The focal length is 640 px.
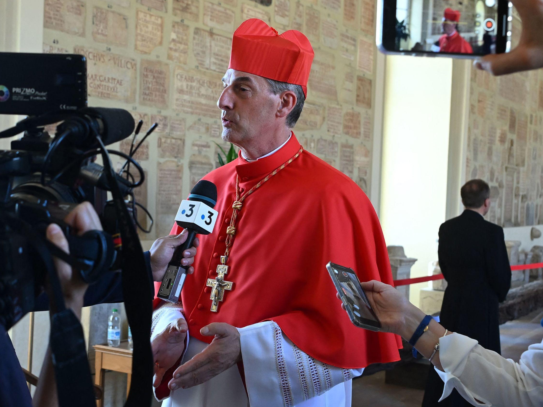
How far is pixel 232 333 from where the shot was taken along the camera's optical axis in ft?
6.08

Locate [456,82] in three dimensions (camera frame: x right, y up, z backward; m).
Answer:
(2.57, 1.68, -9.04)

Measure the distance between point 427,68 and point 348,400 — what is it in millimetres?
7416

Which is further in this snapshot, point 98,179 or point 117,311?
point 117,311

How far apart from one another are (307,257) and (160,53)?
285 cm

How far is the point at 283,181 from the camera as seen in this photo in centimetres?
227

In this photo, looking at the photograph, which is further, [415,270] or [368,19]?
[415,270]

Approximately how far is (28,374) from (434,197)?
6.89 meters

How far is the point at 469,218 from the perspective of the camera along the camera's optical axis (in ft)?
17.3

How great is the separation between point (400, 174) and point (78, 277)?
8.46 meters

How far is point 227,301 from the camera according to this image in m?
2.08

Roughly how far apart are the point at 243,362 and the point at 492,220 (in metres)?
9.39

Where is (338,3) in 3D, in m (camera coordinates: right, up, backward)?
(0.68, 2.04, -6.55)

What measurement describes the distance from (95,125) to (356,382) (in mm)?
5642

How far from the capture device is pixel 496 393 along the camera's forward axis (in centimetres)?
148

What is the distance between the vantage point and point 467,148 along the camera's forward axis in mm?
9308

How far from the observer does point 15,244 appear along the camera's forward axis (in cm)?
85

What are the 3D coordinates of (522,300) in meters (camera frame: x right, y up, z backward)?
(3.32, -1.28, -8.67)

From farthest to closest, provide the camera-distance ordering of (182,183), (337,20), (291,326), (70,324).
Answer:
(337,20) > (182,183) > (291,326) > (70,324)

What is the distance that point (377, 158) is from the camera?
7.37 meters

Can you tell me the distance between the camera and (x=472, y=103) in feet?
31.2

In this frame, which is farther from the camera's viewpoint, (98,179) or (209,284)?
(209,284)

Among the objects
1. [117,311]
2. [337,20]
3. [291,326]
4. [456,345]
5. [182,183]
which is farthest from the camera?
[337,20]
